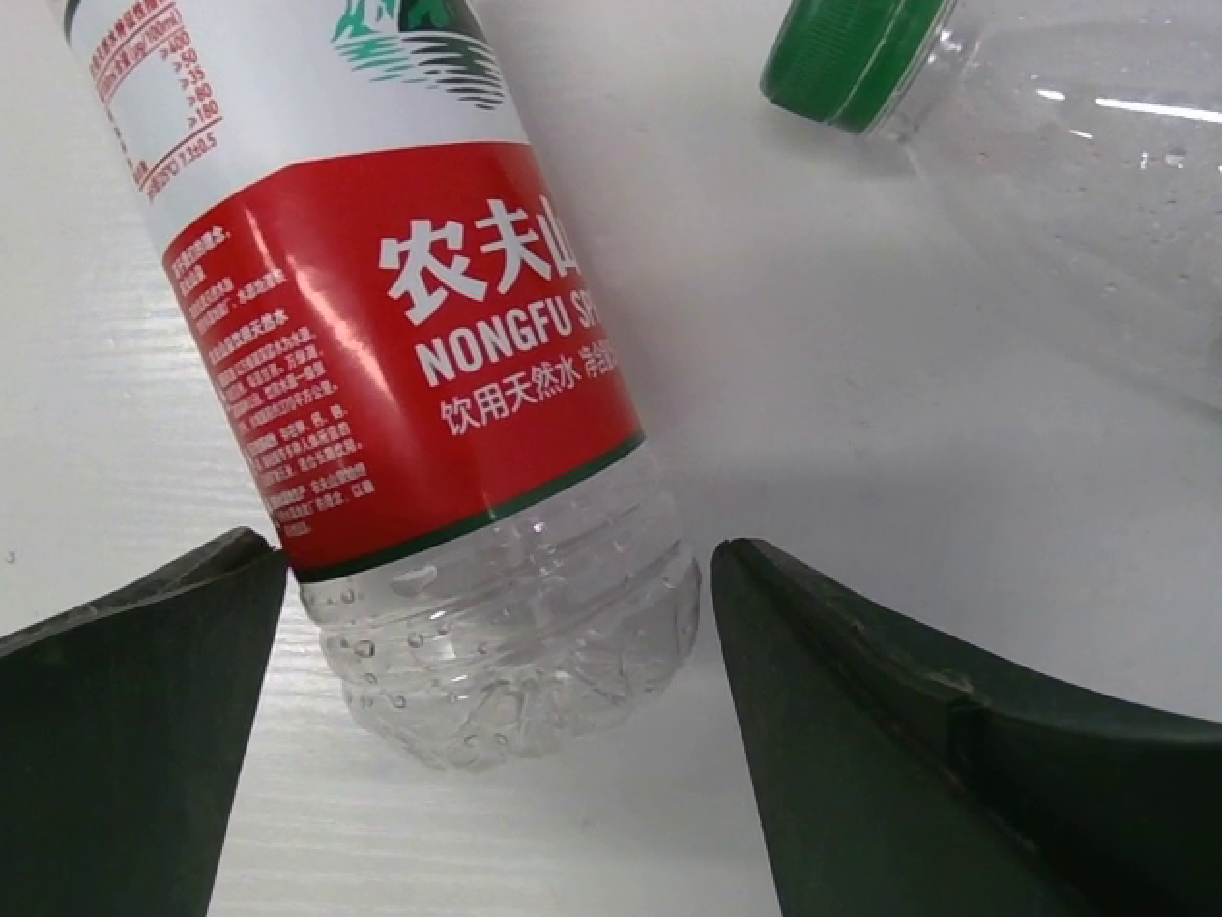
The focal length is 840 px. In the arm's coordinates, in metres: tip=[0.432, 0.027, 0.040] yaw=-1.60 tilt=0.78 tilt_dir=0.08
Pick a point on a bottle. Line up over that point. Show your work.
Bottle: at (358, 229)
Where the gripper would land: (494, 551)
Gap right in the picture: about -0.014 m
Gap up in the picture: about 0.052 m
Picture right, in the arm's axes = (cos(yaw), sin(yaw)) = (cos(-1.60), sin(-1.60)) = (-0.029, -1.000)
Picture up, in the arm's axes = (-sin(yaw), cos(yaw)) = (1.000, -0.029)
Move = gap right * picture right + gap up * picture up = -0.014 * (-0.029, -1.000) + 0.052 * (1.000, -0.029) = (0.052, 0.012) m
Target = tip + move = (0.432, 0.027) + (0.052, 0.012) = (0.484, 0.039) m
Length of the move = sqrt(0.052^2 + 0.012^2) = 0.053 m
Lined up before the move (within 0.02 m)? 0.053 >= 0.02, so no
